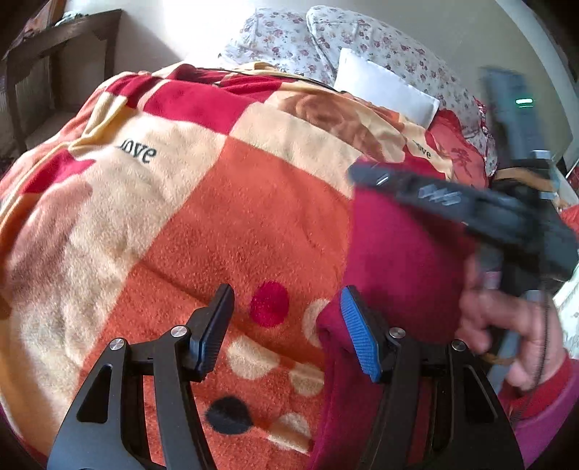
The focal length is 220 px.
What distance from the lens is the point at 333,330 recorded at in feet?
0.452

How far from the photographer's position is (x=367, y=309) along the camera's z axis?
0.090 metres

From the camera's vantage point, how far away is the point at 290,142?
7.64 inches

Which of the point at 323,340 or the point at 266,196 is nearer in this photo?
the point at 323,340

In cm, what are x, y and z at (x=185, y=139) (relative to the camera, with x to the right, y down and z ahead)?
(-9.5, -9.2, 18.1)

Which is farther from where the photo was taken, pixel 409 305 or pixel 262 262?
pixel 262 262

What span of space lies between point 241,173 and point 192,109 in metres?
0.099

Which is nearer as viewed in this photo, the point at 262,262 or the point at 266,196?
the point at 262,262

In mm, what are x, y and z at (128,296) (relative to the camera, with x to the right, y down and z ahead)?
(-98, 37, 109)

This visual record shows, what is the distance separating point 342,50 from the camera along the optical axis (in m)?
0.554

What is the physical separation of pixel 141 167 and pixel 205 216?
0.254 feet

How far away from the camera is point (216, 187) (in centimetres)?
17.3

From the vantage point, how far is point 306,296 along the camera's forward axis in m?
0.160

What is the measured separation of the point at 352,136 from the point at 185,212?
25.4 centimetres

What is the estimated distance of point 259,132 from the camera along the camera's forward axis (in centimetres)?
19.1

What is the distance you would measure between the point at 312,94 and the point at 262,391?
0.351m

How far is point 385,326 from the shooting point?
0.078 metres

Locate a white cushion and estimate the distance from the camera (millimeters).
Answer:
[384, 87], 552 millimeters
